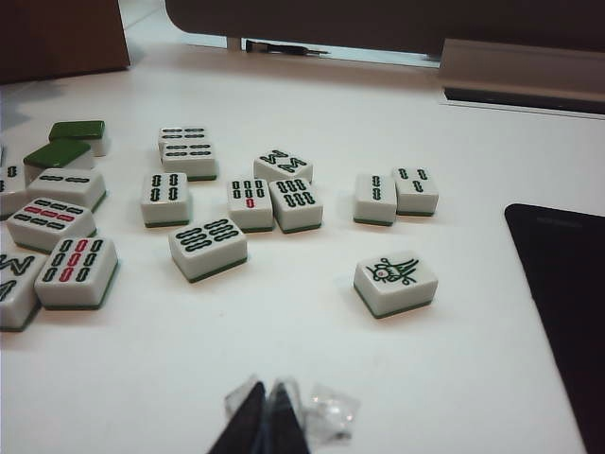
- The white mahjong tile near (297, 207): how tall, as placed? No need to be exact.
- 2 cm
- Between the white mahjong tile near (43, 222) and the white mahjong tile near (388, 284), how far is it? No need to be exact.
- 23 cm
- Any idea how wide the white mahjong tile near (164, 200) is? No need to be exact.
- 3 cm
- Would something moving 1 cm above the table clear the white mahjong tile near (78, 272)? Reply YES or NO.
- NO
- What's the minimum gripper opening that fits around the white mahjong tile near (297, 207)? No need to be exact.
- 4 cm
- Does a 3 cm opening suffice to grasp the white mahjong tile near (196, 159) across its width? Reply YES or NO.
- NO
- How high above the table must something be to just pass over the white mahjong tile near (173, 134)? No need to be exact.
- 2 cm
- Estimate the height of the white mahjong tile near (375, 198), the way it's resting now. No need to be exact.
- 2 cm
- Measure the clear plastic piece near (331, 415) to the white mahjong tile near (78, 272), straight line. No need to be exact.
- 17 cm
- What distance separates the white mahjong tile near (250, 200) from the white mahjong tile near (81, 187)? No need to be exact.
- 13 cm
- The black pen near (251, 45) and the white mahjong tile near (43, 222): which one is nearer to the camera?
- the white mahjong tile
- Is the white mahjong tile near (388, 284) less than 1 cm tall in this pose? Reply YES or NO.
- NO
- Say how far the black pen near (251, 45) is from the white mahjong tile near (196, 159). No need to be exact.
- 40 cm
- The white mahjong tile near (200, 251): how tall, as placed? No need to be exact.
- 2 cm
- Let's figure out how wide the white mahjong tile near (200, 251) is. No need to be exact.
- 5 cm
